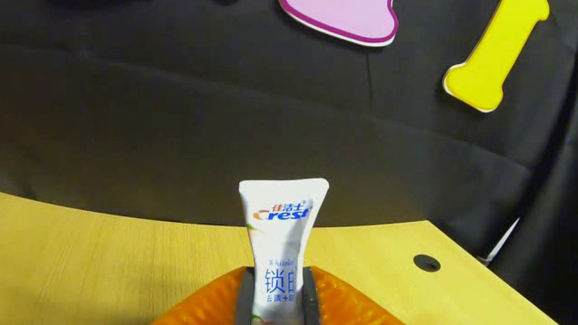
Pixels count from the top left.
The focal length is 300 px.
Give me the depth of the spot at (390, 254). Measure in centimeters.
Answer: 44
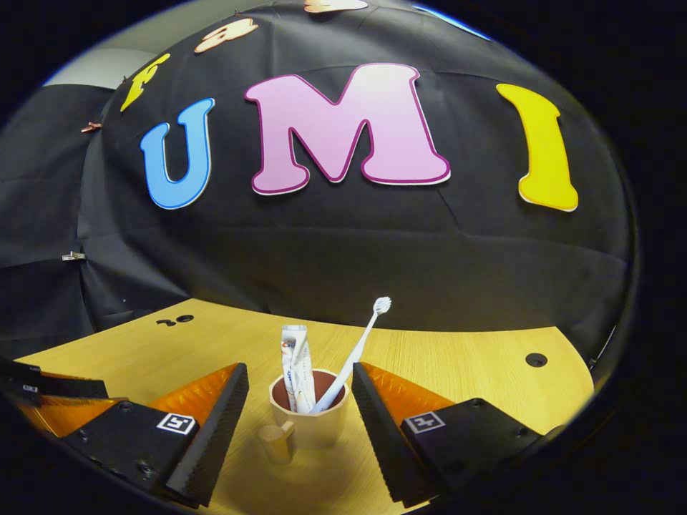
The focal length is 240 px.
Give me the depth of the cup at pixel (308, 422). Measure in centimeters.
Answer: 14
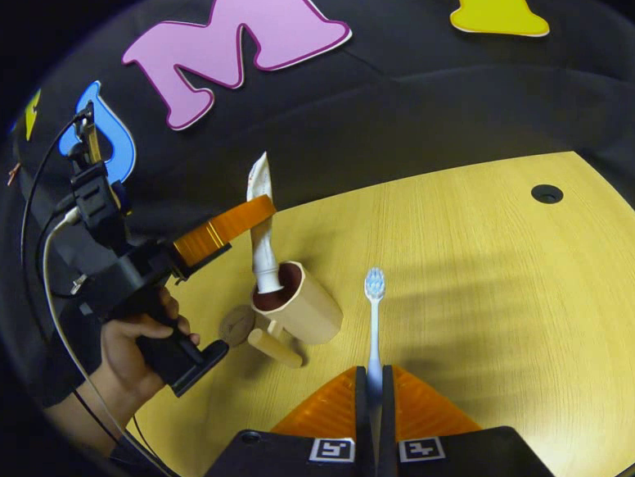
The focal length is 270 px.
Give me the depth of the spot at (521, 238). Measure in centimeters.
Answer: 27
